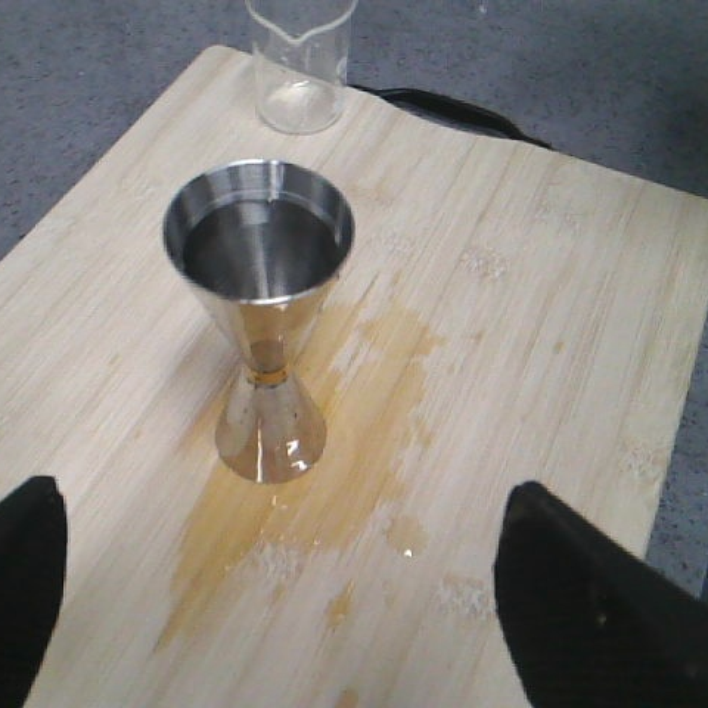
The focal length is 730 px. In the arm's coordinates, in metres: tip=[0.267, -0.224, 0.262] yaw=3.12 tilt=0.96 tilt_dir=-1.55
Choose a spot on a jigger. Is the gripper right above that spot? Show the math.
Jigger: pixel (260, 229)
Going straight down, the gripper lands at: (294, 674)
Gap right in the image ≈ -0.008 m
Gap up in the image ≈ 0.088 m
Image right, in the arm's axes = (cos(yaw), sin(yaw)) = (cos(3.12), sin(3.12)) = (-1.000, 0.022)
Image up, in the arm's axes = (-sin(yaw), cos(yaw)) = (-0.022, -1.000)
Move = gap right × image right + gap up × image up = -0.008 × (-1.000, 0.022) + 0.088 × (-0.022, -1.000) = (0.006, -0.088) m
New position = tip + move = (0.267, -0.224) + (0.006, -0.088) = (0.273, -0.312) m
Distance to move = √(0.006² + (-0.088)²) = 0.088 m
Lined up (within 0.02 m)? 0.088 ≥ 0.02, so no
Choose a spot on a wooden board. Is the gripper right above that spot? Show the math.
Wooden board: pixel (505, 338)
Going straight down, the gripper lands at: (294, 674)
Gap right in the image ≈ 0.084 m
Gap up in the image ≈ 0.124 m
Image right, in the arm's axes = (cos(yaw), sin(yaw)) = (cos(3.12), sin(3.12)) = (-1.000, 0.022)
Image up, in the arm's axes = (-sin(yaw), cos(yaw)) = (-0.022, -1.000)
Move = gap right × image right + gap up × image up = 0.084 × (-1.000, 0.022) + 0.124 × (-0.022, -1.000) = (-0.087, -0.122) m
New position = tip + move = (0.267, -0.224) + (-0.087, -0.122) = (0.180, -0.346) m
Distance to move = √((-0.087)² + (-0.122)²) = 0.150 m
Lined up (within 0.02 m)? 0.150 ≥ 0.02, so no
